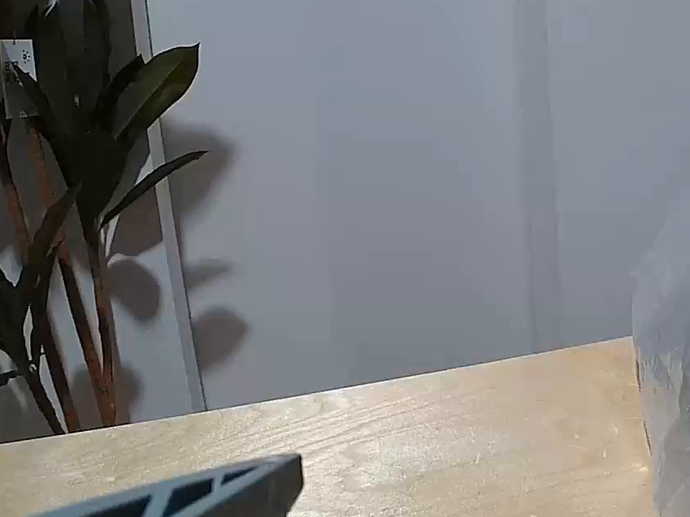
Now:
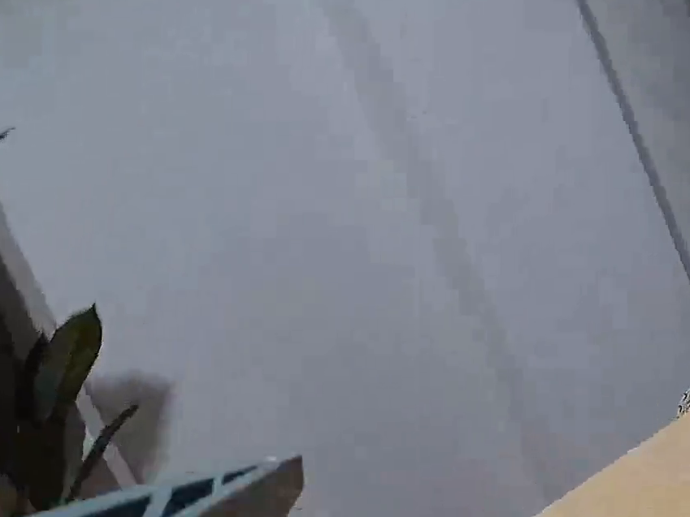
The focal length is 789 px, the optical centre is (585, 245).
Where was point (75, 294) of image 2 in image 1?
[181, 32]
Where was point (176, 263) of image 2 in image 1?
[283, 39]
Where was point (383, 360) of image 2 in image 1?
[436, 202]
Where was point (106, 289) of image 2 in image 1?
[210, 28]
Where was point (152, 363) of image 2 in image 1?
[227, 121]
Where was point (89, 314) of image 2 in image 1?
[190, 51]
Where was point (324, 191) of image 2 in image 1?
[441, 25]
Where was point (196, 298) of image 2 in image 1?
[289, 78]
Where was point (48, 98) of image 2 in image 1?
out of view
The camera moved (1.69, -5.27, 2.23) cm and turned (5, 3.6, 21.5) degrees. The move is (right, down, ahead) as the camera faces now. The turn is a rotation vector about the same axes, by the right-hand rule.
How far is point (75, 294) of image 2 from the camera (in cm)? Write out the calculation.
In image 1: (181, 32)
Lens distortion: too large to triangulate
Estimated depth ≈ 150.4 cm
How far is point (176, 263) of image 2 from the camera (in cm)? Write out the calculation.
In image 1: (283, 39)
Lens distortion: too large to triangulate
Estimated depth ≈ 159.6 cm
